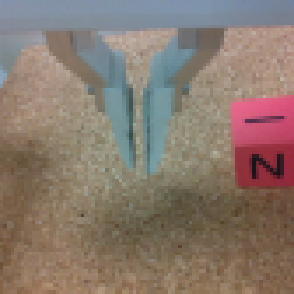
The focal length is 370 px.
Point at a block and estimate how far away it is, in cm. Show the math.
Location: (264, 145)
Endpoints: (262, 99), (262, 183)
Size in pixels = 183 - 99 = 84 px
Physical size ~ 4.6 cm
Distance from the camera = focal length * physical size / size in pixels = 370 * 4.6 / 84 = 20.3 cm
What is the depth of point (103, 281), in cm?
19.1
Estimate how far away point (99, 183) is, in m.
0.24
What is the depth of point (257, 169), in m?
0.20
